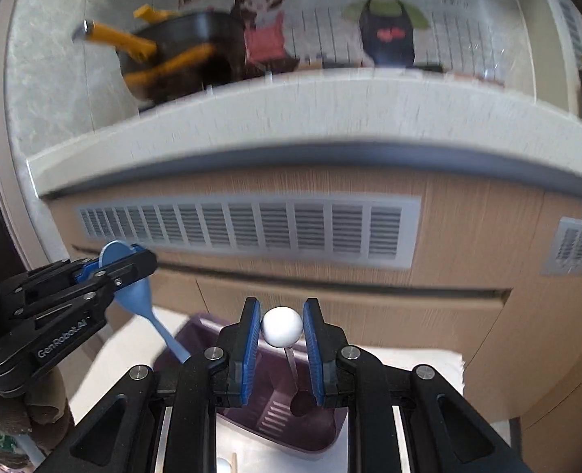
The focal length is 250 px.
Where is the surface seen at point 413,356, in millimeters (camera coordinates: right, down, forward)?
(167, 160, 280)

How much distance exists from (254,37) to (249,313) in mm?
847

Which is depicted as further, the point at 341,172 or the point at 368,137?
the point at 341,172

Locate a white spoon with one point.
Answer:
(223, 469)

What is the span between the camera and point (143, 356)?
321mm

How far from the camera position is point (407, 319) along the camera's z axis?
10.94 inches

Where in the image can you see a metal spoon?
[302, 403]

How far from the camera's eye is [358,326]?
30.4 cm

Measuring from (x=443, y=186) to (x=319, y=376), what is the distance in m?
0.202

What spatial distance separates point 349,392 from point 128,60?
2.003 feet

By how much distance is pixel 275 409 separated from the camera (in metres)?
0.249

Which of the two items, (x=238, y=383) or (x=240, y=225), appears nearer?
(x=238, y=383)

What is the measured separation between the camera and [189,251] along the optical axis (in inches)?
12.72

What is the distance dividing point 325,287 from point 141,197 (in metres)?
0.279

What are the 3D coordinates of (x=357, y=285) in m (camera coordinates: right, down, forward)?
(0.079, 0.057, 0.286)

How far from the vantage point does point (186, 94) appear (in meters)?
0.431

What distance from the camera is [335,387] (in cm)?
6.4

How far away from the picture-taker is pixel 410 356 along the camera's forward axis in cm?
28.2

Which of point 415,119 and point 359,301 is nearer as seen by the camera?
point 415,119

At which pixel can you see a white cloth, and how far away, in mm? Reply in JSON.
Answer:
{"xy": [119, 354], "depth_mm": 319}

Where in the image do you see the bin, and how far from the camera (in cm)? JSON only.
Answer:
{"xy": [282, 419], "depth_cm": 23.8}
